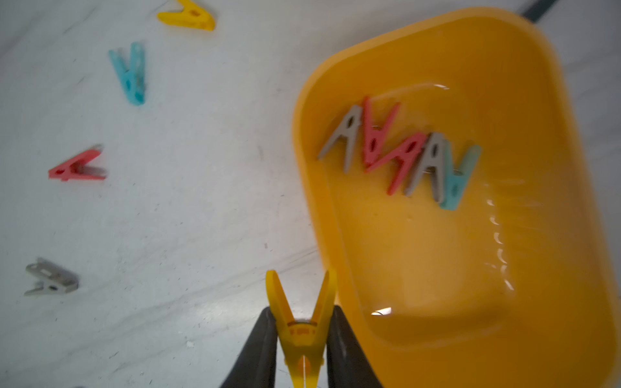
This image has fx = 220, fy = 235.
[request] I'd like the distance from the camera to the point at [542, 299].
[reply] Approx. 0.17m
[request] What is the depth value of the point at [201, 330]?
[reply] Approx. 0.22m
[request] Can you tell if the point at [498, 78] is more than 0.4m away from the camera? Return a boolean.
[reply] False
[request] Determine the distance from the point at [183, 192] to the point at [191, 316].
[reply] Approx. 0.12m
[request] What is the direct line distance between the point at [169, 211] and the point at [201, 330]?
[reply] Approx. 0.12m
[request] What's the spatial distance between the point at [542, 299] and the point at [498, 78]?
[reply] Approx. 0.16m
